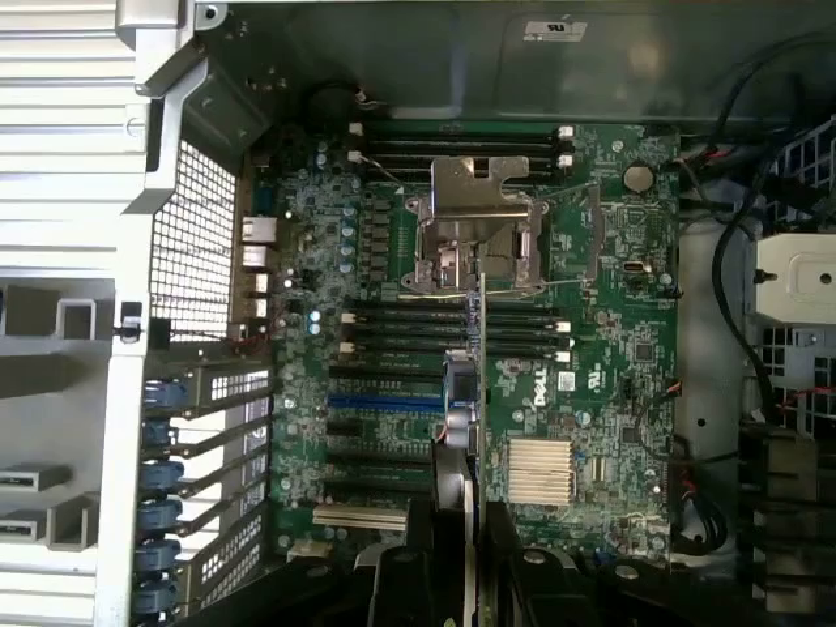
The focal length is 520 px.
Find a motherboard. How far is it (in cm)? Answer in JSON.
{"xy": [363, 286], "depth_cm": 37.3}
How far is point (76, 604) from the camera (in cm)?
39.6
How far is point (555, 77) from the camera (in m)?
0.312
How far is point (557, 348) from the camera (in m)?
0.359
